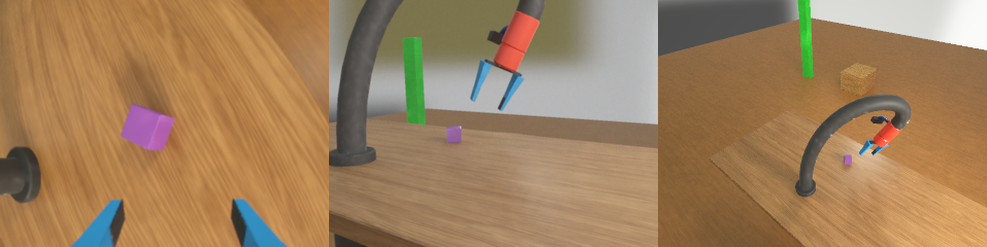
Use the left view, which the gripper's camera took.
<question>What is the distance between the block at (147,127) and the spot at pixel (146,168), measured point to point? Measure in centimeters. Just the number.</question>
<answer>5.6</answer>
<question>The block at (147,127) is how far from the camera? Measure in centimeters. Just the number.</question>
<answer>21.8</answer>
<question>Tell me the distance from the viewpoint to the spot at pixel (128,209). Measure in centimeters. Just the number.</question>
<answer>25.7</answer>
